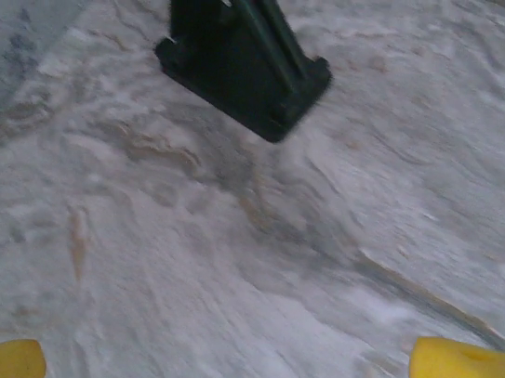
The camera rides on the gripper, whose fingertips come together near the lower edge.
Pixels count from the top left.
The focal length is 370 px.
Project the fingertip-to-small black stand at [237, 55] vector onto the approach axis: how long is it, in centimetres? Use a full sentence.
The remaining forward travel before the fingers are even with the small black stand is 22.5 centimetres.

Is the small black stand left or right of the gripper, and by how much, in centimetres? Use a full sentence.
To line the gripper up with the small black stand, it needs to move 0.9 centimetres to the right.

Which vertical way does the arm shift, in its camera's picture, to aim straight at the small black stand? Use a full sentence.
For pointing at the small black stand, the required shift in the wrist image is up.

